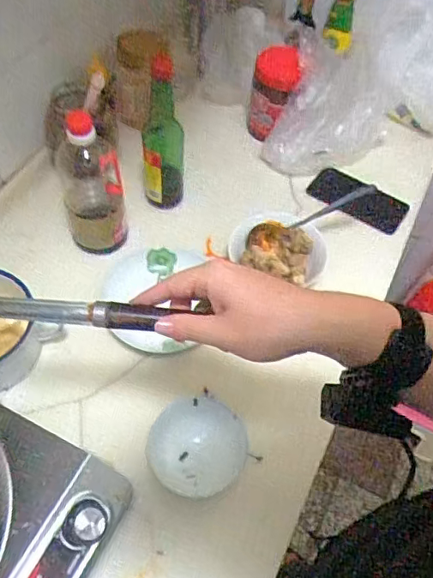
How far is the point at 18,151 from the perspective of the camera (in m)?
0.813

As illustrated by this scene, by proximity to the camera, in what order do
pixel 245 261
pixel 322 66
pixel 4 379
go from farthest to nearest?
pixel 322 66 → pixel 245 261 → pixel 4 379

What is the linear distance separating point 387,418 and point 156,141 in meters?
0.587

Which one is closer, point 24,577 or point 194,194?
point 24,577

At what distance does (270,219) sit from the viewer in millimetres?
787

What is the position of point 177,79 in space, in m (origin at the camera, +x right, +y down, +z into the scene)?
(-0.070, -0.371, 0.922)

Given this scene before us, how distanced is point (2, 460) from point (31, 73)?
552mm

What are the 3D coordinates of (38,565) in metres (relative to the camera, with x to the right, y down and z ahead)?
(-0.171, 0.265, 0.488)

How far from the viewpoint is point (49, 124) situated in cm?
81.2

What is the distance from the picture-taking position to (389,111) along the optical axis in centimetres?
99.3

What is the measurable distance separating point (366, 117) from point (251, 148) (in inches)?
8.38

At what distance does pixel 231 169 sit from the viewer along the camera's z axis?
93.3 centimetres

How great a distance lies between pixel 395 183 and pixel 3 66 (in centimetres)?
78.1

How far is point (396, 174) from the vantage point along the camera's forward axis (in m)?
1.088

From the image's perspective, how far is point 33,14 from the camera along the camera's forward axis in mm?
723

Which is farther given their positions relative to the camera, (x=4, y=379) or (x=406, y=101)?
(x=406, y=101)

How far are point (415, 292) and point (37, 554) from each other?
1003mm

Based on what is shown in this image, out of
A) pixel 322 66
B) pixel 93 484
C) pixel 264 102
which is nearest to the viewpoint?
pixel 93 484

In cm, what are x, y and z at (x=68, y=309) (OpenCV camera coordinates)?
(-11.9, 1.6, 41.4)

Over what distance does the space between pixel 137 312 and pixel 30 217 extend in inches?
19.76

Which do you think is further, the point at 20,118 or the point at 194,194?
the point at 194,194

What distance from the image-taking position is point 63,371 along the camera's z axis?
2.267ft

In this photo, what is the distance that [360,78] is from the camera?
0.948 m
